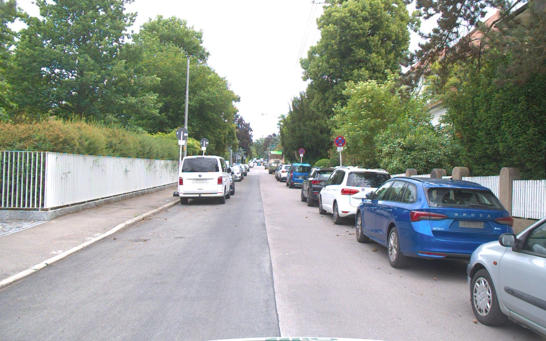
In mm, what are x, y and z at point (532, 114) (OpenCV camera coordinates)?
(5723, -1127, 10304)

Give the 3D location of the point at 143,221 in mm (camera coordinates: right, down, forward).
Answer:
(-3866, 1485, 13207)

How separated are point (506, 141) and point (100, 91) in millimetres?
20220

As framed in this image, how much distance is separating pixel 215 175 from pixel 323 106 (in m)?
29.0

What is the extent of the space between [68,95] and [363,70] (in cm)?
2467

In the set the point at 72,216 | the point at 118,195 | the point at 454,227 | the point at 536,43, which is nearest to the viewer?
the point at 454,227

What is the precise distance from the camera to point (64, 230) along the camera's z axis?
10753mm

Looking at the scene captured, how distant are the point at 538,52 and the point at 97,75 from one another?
20758 mm

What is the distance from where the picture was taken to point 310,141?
189ft

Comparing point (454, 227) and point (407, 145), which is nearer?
point (454, 227)

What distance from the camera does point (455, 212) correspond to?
678cm

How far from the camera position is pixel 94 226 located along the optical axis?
37.4ft

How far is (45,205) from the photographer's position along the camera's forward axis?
12448mm

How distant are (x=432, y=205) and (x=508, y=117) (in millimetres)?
4918

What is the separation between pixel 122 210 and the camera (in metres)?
15.0

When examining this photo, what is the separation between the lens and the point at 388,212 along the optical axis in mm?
8327

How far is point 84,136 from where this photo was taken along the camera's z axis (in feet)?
47.6

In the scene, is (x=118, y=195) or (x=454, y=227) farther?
(x=118, y=195)

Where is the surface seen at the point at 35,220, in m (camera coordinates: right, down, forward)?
(-6.19, 1.29, 11.78)

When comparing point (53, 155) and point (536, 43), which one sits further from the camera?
point (53, 155)

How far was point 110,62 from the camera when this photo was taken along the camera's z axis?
26.9 m

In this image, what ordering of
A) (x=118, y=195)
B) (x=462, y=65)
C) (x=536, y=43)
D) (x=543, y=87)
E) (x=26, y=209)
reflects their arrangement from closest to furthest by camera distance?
(x=536, y=43)
(x=543, y=87)
(x=26, y=209)
(x=462, y=65)
(x=118, y=195)

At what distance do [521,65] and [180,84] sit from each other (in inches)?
1185
